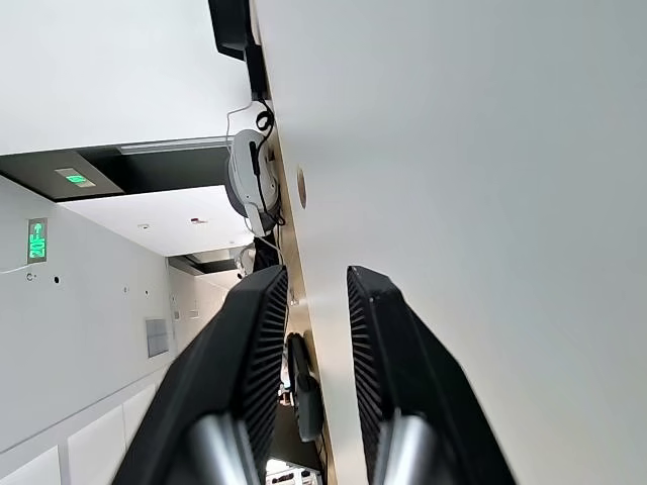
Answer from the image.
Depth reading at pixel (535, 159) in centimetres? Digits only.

6.5

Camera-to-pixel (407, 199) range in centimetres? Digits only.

11.8

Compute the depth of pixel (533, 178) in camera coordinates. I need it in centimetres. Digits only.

6.6

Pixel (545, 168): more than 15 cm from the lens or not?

no

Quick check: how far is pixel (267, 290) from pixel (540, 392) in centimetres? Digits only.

6.9

